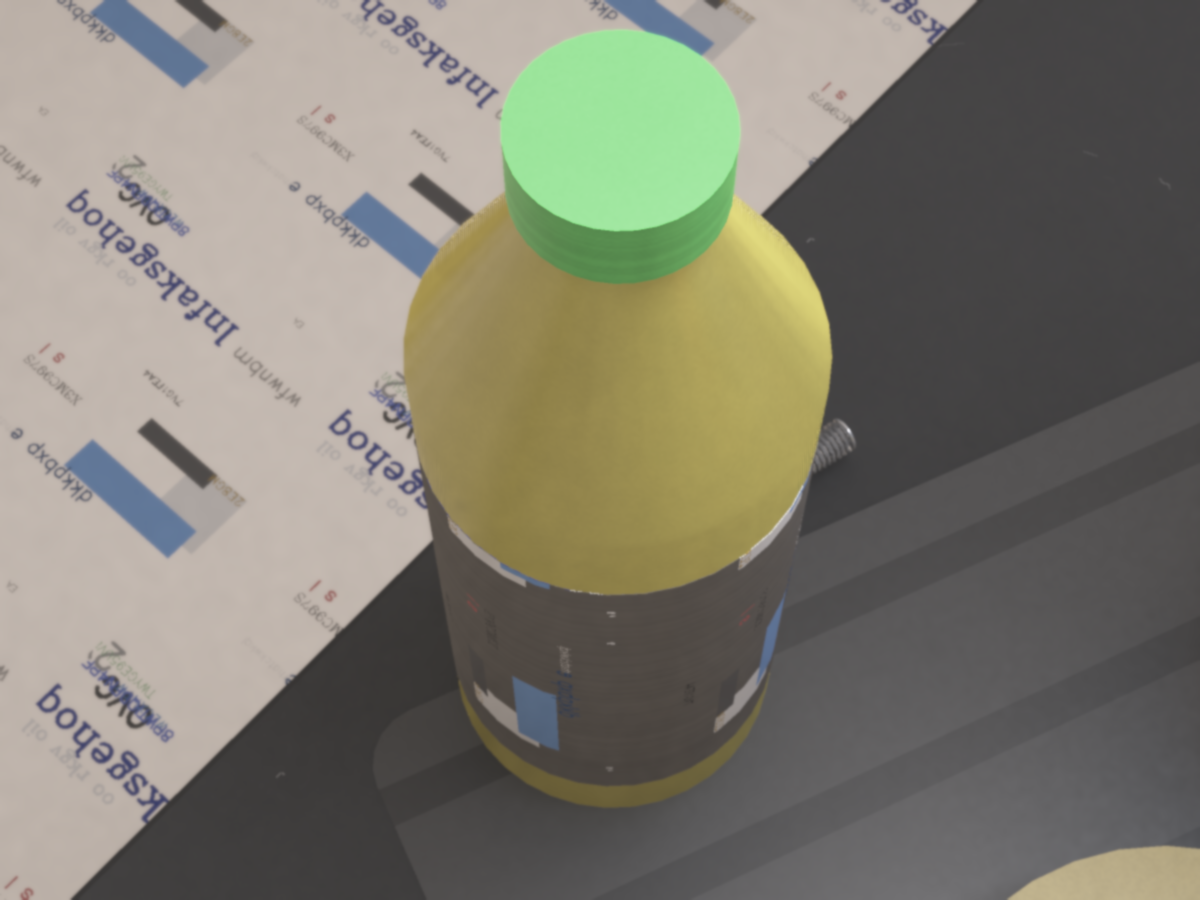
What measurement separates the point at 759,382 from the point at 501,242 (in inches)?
1.63

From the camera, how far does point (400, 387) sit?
56.37 inches

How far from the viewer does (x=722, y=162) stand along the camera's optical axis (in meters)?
0.27

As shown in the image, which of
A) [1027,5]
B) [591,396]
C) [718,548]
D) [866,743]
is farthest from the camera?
[1027,5]

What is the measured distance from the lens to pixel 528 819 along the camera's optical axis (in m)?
0.43

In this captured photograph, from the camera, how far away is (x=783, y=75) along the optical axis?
1.54 metres

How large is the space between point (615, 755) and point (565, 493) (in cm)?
10.7

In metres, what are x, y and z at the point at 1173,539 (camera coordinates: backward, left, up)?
(-0.456, -0.121, -0.019)

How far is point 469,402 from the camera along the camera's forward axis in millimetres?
306

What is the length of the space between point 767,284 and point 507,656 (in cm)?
9.6

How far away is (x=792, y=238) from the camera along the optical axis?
0.49 metres

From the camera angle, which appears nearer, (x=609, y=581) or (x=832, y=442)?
(x=609, y=581)

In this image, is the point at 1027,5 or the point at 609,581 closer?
the point at 609,581

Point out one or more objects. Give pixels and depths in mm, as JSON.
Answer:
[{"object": "bottle", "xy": [616, 427], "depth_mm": 297}]

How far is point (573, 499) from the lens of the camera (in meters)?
0.31

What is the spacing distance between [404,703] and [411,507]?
0.96 m

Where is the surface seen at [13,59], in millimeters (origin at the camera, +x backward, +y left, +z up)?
(-1545, 418, 278)

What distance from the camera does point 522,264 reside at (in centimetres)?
28.9
